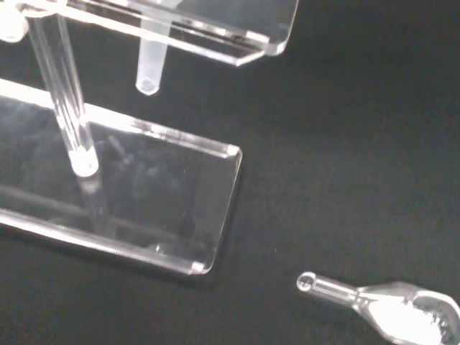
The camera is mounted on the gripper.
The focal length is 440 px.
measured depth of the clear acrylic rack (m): 0.302
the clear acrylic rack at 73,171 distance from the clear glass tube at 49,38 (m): 0.122
